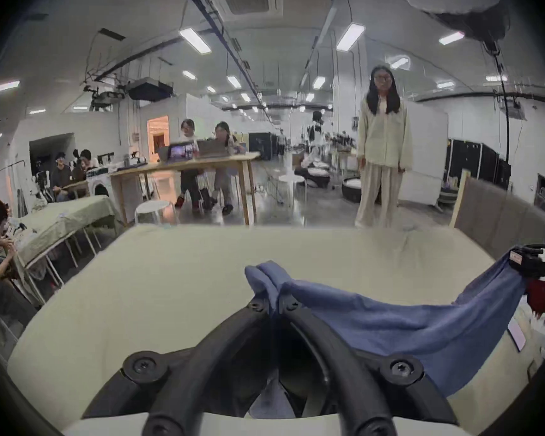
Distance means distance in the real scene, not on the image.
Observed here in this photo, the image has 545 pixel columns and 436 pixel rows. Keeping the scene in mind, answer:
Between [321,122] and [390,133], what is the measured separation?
2.429m

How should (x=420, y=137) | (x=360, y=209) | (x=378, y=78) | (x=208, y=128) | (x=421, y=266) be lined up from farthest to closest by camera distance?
(x=208, y=128)
(x=420, y=137)
(x=360, y=209)
(x=378, y=78)
(x=421, y=266)

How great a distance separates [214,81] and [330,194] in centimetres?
643.2

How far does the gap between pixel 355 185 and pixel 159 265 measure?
8.662 feet

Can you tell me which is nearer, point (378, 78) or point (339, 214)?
point (378, 78)

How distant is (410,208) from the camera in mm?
2383

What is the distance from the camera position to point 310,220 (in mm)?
2044

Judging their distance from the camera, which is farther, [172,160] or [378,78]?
[172,160]

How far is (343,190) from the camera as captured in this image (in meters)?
2.758

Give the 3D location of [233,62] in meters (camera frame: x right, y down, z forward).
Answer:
(-1.382, -5.488, 4.676)

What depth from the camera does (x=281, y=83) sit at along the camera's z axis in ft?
19.605

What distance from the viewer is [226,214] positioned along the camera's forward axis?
222.3 cm

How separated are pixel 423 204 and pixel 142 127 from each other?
901.6 cm

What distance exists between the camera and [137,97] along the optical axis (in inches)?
160.34

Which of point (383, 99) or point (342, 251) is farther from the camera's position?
point (383, 99)

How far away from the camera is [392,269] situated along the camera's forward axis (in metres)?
0.515

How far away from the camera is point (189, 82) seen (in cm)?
515.0

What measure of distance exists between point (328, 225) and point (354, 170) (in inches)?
79.43

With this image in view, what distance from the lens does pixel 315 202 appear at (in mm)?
2610

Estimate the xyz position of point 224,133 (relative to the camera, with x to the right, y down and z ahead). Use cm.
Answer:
(-57.0, -100.6, 194.0)

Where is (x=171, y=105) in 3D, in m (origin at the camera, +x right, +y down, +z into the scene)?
(-3.731, -4.137, 5.105)

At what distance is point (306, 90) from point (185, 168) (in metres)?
6.802

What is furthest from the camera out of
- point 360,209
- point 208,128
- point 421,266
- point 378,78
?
point 208,128
